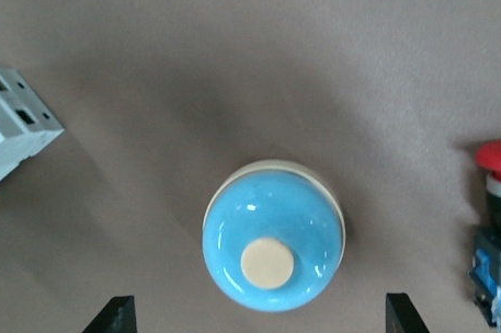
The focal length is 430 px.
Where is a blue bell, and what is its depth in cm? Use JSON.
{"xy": [274, 233], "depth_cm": 16.0}
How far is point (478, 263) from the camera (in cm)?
18.6
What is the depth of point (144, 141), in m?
0.196
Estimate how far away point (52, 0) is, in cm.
18.9
